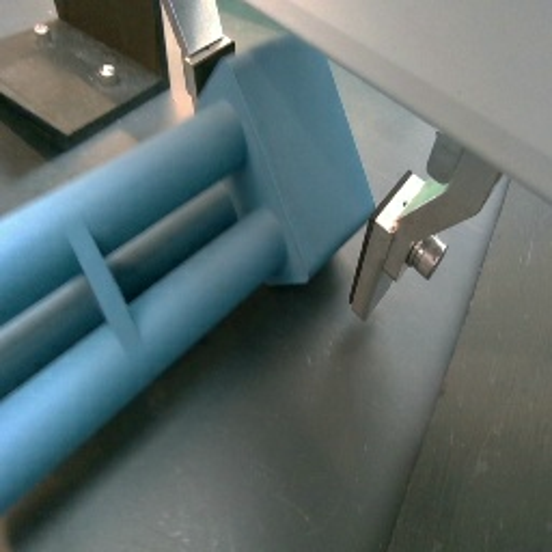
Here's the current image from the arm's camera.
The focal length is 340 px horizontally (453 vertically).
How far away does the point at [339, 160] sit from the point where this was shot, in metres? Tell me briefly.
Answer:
The depth of the point at [339, 160] is 0.128 m.
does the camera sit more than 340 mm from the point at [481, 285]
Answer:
no
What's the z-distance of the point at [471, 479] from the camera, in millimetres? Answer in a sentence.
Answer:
The z-distance from the camera to the point at [471, 479] is 89 mm.
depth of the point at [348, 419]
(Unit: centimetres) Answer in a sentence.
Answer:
The point at [348, 419] appears at a camera distance of 11.8 cm.
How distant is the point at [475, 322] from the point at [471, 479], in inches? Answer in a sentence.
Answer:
The segment joining the point at [471, 479] and the point at [475, 322] has a length of 2.1 in.
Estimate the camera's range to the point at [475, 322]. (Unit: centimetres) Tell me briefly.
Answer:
The point at [475, 322] sits 12.7 cm from the camera.
